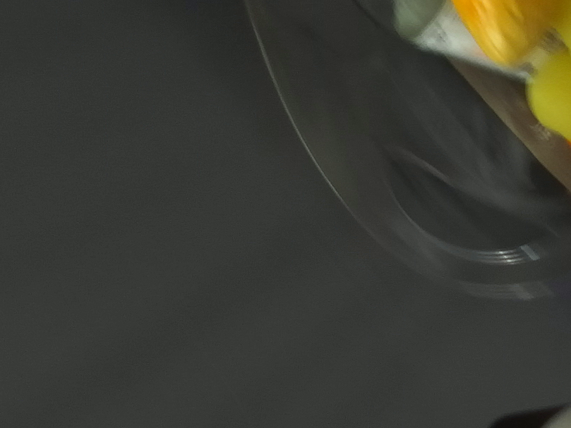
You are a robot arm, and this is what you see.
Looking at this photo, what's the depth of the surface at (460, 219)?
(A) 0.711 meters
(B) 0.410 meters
(B) 0.410 meters
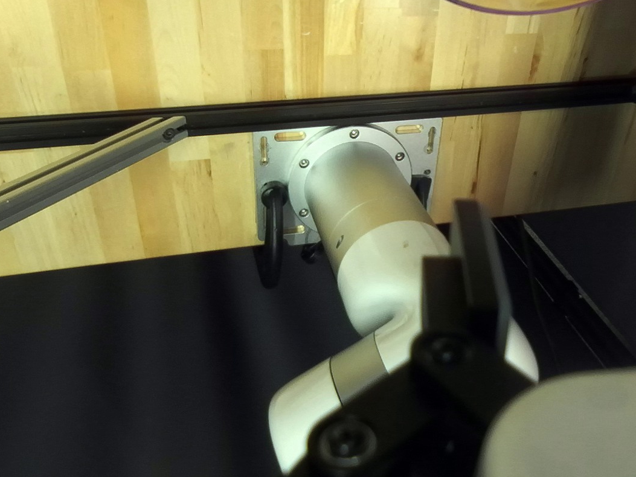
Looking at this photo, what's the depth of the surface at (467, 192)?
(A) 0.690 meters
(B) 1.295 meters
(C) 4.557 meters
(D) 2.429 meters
(A) 0.690 meters
